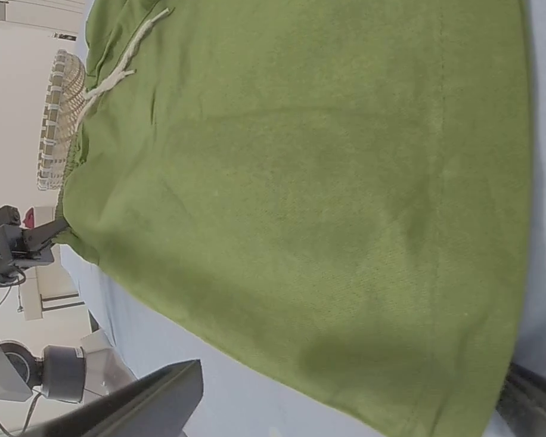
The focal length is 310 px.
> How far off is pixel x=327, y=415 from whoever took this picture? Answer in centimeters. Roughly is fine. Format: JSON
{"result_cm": 12}
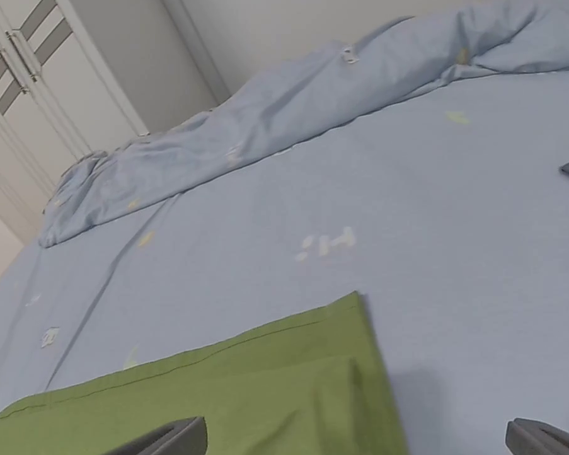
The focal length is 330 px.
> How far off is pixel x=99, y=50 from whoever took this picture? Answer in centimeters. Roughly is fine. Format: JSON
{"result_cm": 102}
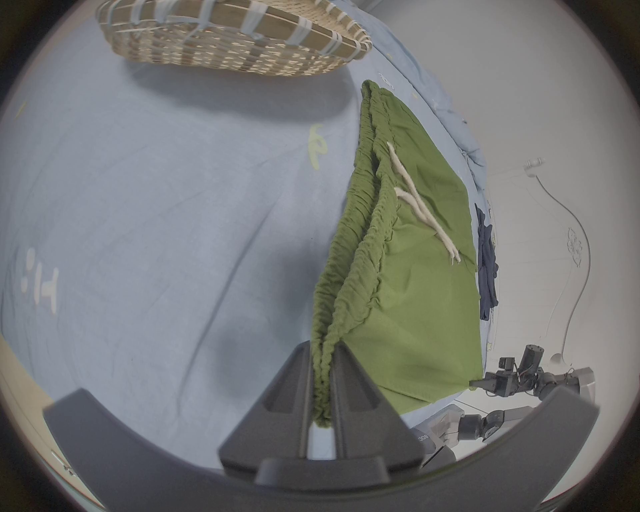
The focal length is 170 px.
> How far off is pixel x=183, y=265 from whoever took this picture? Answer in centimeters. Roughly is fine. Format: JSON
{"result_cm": 8}
